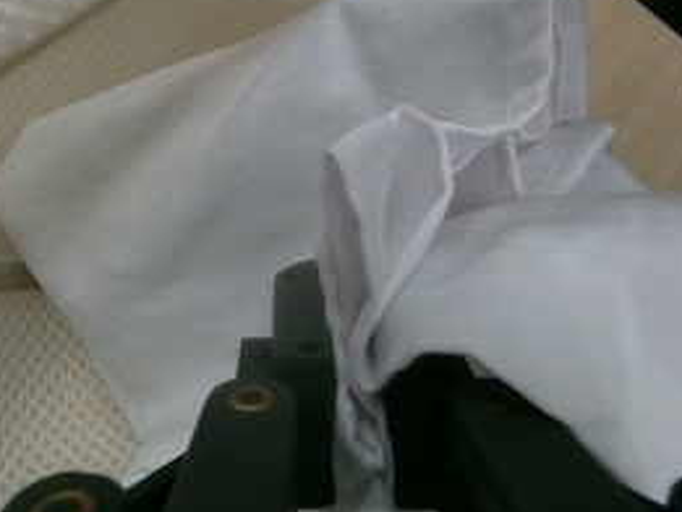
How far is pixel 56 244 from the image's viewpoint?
0.172 metres

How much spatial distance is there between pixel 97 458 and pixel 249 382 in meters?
0.116

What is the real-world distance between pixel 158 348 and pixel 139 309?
0.013 metres

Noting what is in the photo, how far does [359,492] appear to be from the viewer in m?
0.085

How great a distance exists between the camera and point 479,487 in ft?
0.212

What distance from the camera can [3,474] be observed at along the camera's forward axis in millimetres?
150

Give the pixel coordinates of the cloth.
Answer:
(463, 262)

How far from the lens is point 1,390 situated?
6.24 inches

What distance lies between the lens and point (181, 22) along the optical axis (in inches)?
9.22

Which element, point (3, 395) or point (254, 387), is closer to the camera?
point (254, 387)

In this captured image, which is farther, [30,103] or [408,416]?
[30,103]

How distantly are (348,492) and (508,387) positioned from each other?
0.094 ft

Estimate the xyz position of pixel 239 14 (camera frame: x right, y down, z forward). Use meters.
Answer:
(-0.045, -0.105, 0.246)

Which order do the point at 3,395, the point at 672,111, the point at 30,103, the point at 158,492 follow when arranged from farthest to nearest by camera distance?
1. the point at 672,111
2. the point at 30,103
3. the point at 3,395
4. the point at 158,492

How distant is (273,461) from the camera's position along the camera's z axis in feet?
0.195

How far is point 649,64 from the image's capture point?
13.18 inches

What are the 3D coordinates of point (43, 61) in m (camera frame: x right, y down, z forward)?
(-0.111, -0.073, 0.204)

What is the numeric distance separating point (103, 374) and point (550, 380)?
5.54 inches
